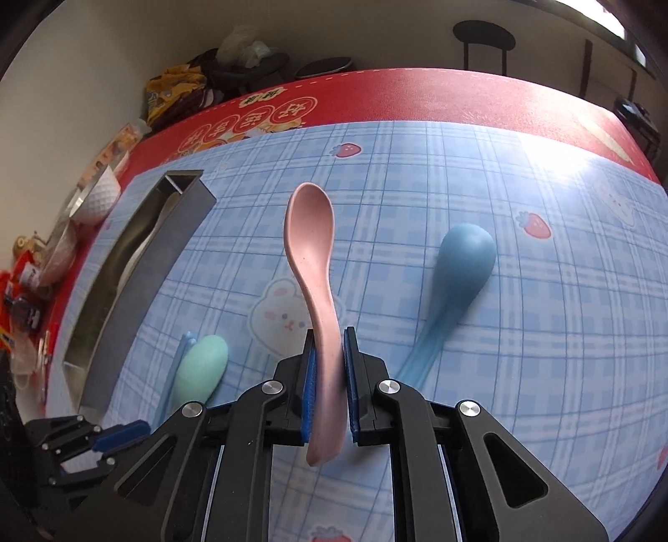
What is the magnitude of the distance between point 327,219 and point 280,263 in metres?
0.058

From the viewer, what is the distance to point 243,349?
0.163 metres

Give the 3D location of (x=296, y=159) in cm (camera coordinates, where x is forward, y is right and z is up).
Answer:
(24.4, -3.4, 12.0)

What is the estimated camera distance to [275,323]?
166 millimetres

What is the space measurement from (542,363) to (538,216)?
11.0 cm

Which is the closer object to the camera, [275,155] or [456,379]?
[456,379]

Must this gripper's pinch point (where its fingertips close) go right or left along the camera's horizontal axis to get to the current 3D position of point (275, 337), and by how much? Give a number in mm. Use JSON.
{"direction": "left", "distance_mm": 36}

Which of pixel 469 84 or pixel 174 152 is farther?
pixel 174 152

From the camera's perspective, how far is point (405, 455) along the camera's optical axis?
4.9 centimetres

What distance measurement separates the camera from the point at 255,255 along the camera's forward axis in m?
0.198

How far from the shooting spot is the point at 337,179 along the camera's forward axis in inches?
8.38

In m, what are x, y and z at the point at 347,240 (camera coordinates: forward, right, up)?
(0.180, 0.013, 0.025)

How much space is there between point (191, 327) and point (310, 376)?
0.471 feet

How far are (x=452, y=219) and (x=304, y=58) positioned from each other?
3.783 feet

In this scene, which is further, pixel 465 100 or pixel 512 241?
pixel 465 100

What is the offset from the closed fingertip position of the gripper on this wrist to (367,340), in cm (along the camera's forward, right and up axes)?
(1.5, 2.1, 0.0)

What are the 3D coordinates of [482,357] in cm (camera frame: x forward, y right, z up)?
(12.0, 8.5, -4.5)

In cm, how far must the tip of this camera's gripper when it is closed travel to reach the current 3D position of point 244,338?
7.0

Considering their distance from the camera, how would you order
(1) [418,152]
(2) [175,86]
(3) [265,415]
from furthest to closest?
(2) [175,86], (1) [418,152], (3) [265,415]

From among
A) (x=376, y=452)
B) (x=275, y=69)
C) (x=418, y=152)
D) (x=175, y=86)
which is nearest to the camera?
(x=376, y=452)

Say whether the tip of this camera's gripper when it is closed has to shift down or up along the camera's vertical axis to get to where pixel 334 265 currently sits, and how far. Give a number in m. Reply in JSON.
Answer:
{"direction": "up", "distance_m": 0.044}

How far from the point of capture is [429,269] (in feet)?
0.504

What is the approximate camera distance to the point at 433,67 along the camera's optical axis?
0.727 meters

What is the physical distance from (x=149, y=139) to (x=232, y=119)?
440 millimetres

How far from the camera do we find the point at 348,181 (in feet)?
0.681

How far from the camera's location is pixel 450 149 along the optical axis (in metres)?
0.197

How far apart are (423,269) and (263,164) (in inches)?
8.06
